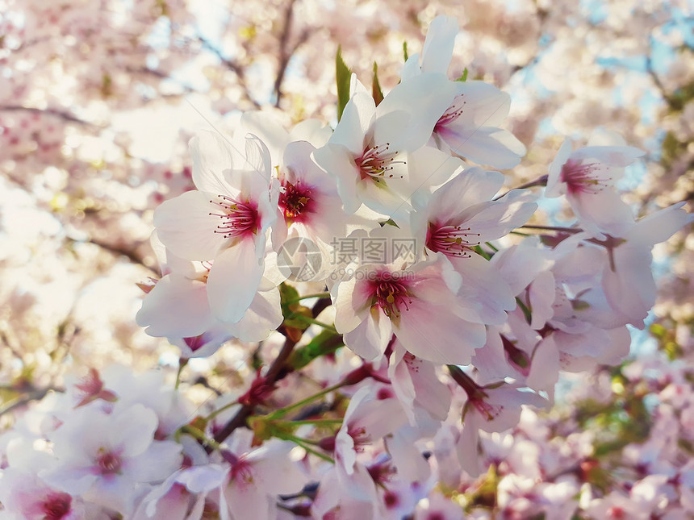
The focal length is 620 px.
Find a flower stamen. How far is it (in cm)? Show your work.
Position in the image: (236, 217)
Edge pixels: (210, 201), (257, 229)
Size in the image = √((257 − 210)² + (229 − 201)²) = 55 px
Real size ≈ 1.1 cm
Distance from the camera = focal length × real size ÷ size in the image = 620 × 1.1 ÷ 55 = 12.4 cm
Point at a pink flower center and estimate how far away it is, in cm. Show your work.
Position in the image: (451, 239)
Edge pixels: (427, 236), (478, 243)
Size in the image = √((478 − 427)² + (243 − 236)²) = 51 px
Real size ≈ 1.0 cm
Distance from the camera = focal length × real size ÷ size in the image = 620 × 1.0 ÷ 51 = 12.2 cm
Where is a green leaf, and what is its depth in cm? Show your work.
Position in the image: (342, 82)
Edge pixels: (340, 47), (341, 118)
Size in the image = √((341 − 340)² + (118 − 47)²) = 71 px
Real size ≈ 1.5 cm
Distance from the camera = focal length × real size ÷ size in the image = 620 × 1.5 ÷ 71 = 13.1 cm
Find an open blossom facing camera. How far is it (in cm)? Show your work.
Position in the image: (223, 219)
Edge pixels: (223, 137), (223, 321)
Size in the image = 321 − 137 = 184 px
Real size ≈ 3.5 cm
Distance from the camera = focal length × real size ÷ size in the image = 620 × 3.5 ÷ 184 = 11.8 cm
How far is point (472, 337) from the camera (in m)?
0.118
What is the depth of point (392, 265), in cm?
11.4
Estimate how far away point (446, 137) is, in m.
0.132
